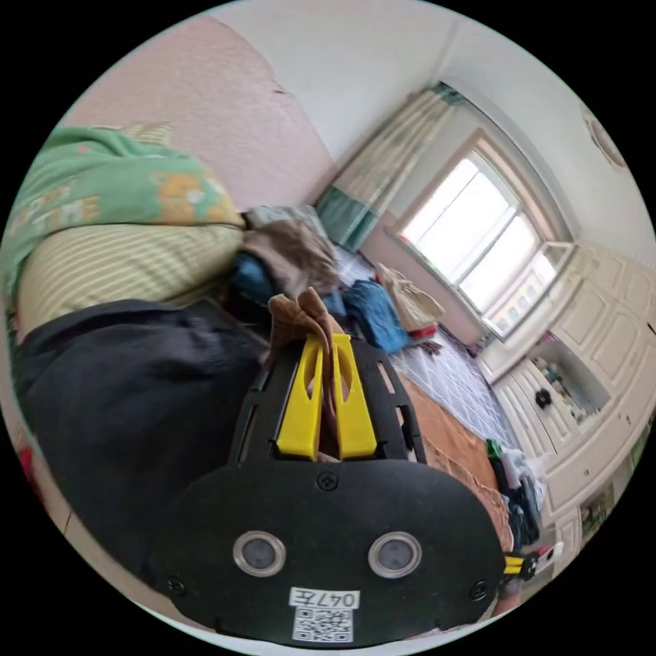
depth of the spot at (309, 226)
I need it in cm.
67.3 cm
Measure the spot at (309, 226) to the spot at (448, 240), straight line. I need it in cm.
317.5 cm
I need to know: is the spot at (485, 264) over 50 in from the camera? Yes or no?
yes
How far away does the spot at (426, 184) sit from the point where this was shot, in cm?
217.0 cm
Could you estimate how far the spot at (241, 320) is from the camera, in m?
0.526 m
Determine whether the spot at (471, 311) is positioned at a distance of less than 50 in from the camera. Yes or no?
no
